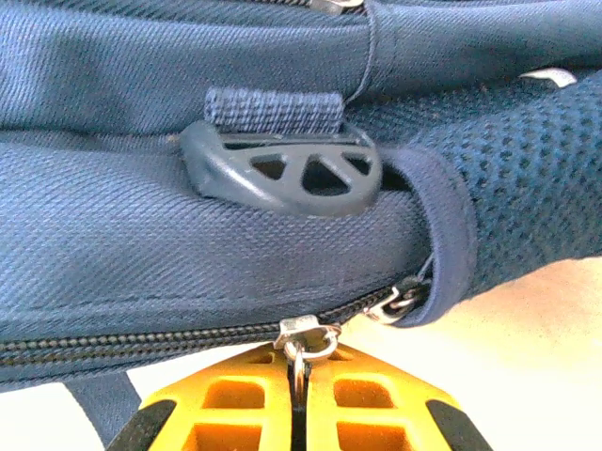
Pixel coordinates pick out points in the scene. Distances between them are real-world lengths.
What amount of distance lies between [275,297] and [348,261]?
0.017 metres

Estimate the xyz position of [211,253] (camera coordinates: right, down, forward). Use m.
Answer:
(-0.017, 0.006, 0.071)

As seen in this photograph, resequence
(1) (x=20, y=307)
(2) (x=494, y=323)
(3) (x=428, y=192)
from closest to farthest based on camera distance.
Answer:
1. (1) (x=20, y=307)
2. (3) (x=428, y=192)
3. (2) (x=494, y=323)

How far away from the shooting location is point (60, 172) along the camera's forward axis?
2.73 inches

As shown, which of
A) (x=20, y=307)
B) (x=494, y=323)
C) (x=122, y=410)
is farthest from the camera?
(x=494, y=323)

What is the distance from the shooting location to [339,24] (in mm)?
96

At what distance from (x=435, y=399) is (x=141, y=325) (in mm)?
54

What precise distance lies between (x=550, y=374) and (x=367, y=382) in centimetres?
15.1

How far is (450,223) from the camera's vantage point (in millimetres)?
85

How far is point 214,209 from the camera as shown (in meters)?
0.072

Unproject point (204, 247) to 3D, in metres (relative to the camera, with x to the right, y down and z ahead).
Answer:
(-0.018, 0.005, 0.070)

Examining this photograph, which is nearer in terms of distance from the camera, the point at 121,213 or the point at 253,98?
the point at 121,213

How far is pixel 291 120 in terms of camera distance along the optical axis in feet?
0.293

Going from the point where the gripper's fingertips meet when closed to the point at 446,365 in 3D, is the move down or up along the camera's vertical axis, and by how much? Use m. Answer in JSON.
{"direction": "down", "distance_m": 0.040}

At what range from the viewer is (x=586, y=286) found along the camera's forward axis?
183 mm

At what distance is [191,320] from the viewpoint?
0.236 feet

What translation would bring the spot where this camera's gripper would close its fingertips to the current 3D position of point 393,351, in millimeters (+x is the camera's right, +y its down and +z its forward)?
(52, 37, 110)

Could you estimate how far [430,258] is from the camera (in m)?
0.088

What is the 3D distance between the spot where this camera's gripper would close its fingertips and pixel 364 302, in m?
0.023

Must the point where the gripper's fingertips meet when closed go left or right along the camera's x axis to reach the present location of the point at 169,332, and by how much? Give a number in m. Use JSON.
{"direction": "left", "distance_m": 0.026}

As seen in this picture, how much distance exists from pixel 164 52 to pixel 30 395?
1.058 feet

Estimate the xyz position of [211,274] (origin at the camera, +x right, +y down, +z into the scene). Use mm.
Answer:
(-17, 10, 71)

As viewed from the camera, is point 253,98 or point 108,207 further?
point 253,98

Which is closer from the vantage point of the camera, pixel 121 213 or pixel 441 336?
pixel 121 213

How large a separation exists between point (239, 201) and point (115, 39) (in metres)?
0.046

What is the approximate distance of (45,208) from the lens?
0.064 meters

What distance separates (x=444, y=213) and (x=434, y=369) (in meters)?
0.138
